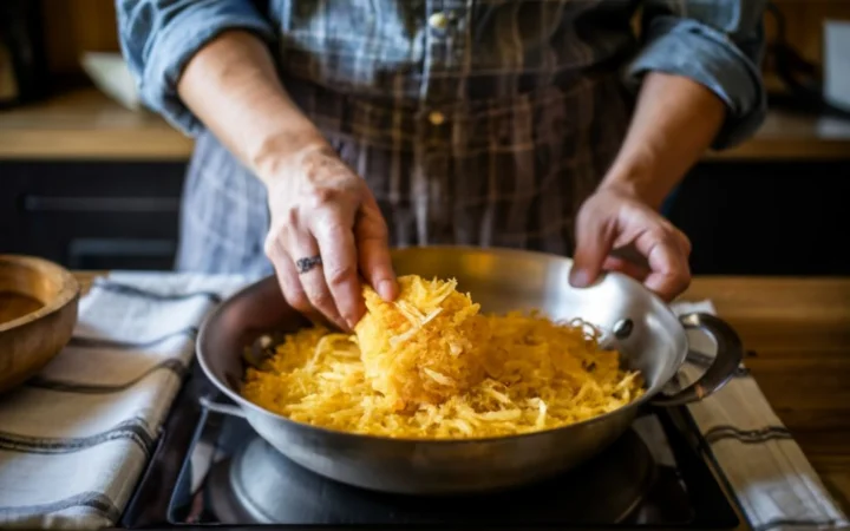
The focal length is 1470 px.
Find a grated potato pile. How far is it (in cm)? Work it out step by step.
Pixel: (440, 372)
Endpoints: (246, 375), (635, 372)
Size in the image = sqrt((635 - 246)^2 + (375 - 372)^2) = 389 px
Physical size: about 25.6 cm
Depth = focal length * physical size / size in the image = 1470 * 25.6 / 389 = 96.7 cm
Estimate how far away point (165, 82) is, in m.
1.22
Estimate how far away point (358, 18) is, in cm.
126.6
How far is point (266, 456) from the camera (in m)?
0.97
